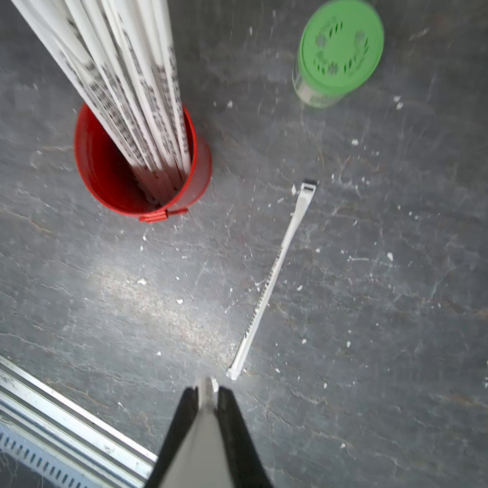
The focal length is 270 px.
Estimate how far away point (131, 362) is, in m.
0.359
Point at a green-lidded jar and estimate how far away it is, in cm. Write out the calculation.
Location: (340, 46)
Edges: (300, 41), (376, 66)
Apparent span = √((376 - 300)² + (66 - 41)²) = 80 px
Physical span ≈ 6.7 cm
Depth = focal length × physical span / apparent span = 270 × 6.7 / 80 = 22.6 cm
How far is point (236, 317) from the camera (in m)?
0.333
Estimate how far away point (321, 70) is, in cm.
23.8
